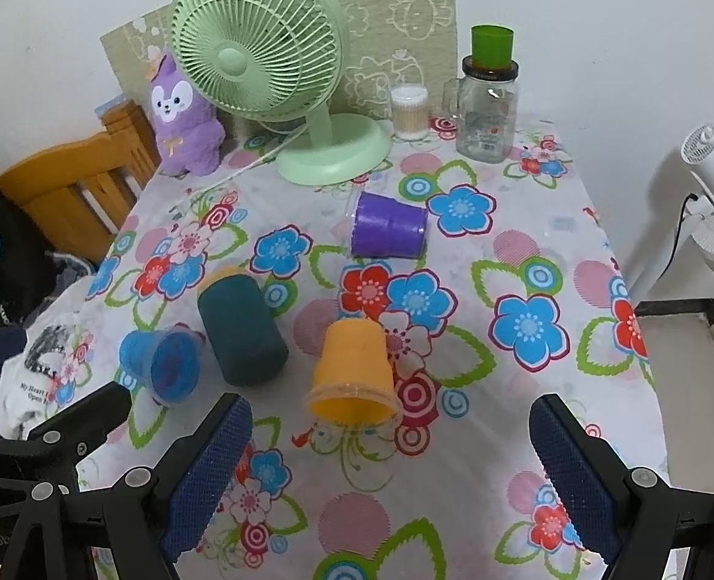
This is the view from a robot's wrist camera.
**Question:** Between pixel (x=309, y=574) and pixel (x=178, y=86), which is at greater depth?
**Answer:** Pixel (x=178, y=86)

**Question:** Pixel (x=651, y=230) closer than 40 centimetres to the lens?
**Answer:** No

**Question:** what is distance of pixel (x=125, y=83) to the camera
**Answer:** 53.2 centimetres

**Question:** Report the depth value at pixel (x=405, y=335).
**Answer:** 35.4 centimetres

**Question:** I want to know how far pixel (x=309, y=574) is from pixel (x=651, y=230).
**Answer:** 96.3 centimetres

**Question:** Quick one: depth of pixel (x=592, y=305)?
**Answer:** 33.4 centimetres

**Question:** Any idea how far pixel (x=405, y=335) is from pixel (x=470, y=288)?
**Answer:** 8.5 centimetres

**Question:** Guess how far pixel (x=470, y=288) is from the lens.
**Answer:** 37.1 centimetres

